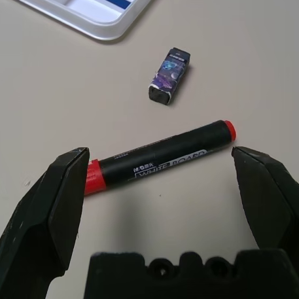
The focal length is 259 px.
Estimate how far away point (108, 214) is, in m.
0.160
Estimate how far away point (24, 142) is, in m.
0.175
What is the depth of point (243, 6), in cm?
23.0
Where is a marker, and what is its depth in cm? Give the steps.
Position in the image: (159, 157)
Opposite edges: (153, 143), (162, 170)
Apparent size = √((162 - 153)² + (170 - 143)²) = 28 px
Real size ≈ 1.8 cm
Distance from the camera = focal length · real size / apparent size = 259 · 1.8 / 28 = 16.6 cm
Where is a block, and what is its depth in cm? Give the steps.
Position in the image: (168, 76)
Opposite edges: (155, 101), (182, 50)
Apparent size = √((182 - 155)² + (101 - 50)²) = 58 px
Real size ≈ 4.6 cm
Distance from the camera = focal length · real size / apparent size = 259 · 4.6 / 58 = 20.5 cm
